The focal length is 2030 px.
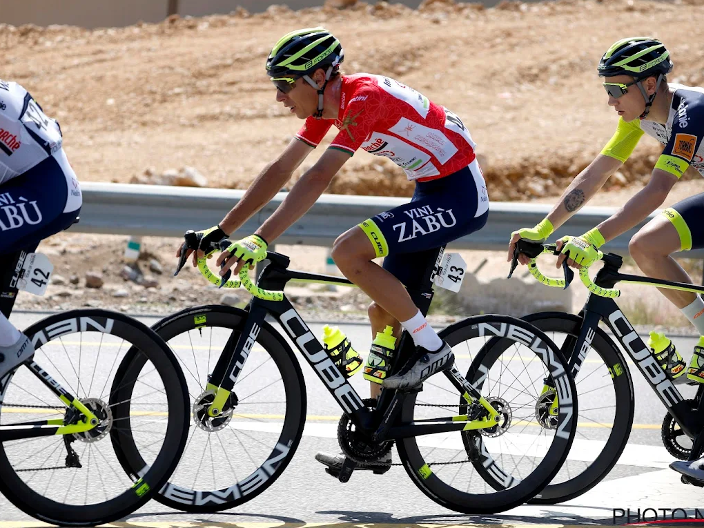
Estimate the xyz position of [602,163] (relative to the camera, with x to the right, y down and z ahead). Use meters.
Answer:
(1.35, -0.54, 10.97)

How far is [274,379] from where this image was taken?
1007 cm

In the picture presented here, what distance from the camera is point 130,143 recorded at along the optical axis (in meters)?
44.4

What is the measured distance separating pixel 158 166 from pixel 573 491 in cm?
3044

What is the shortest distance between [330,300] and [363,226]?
12.4 metres

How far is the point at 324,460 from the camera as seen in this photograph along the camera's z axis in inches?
398

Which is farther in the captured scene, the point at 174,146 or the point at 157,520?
the point at 174,146

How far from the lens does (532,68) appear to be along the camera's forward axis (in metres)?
50.4

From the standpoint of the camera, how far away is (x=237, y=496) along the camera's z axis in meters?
9.42

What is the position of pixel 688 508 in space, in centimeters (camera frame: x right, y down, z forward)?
(168, 122, 1012)

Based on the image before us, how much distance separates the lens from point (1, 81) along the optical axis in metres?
8.63

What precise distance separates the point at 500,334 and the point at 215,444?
1532 mm

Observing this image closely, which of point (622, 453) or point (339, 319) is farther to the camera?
point (339, 319)

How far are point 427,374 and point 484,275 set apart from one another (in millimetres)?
16190

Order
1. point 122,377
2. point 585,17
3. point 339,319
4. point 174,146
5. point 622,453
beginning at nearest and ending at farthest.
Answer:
point 122,377 → point 622,453 → point 339,319 → point 174,146 → point 585,17

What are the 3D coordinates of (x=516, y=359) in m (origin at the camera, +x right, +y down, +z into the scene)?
(0.82, 0.47, 10.10)

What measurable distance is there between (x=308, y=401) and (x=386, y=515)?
4666 millimetres

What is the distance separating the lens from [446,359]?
382 inches

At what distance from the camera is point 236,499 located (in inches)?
371

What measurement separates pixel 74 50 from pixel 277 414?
161 ft

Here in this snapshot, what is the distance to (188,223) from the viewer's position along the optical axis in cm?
1936

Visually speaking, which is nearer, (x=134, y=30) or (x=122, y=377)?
(x=122, y=377)

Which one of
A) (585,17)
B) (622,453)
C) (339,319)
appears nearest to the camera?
(622,453)
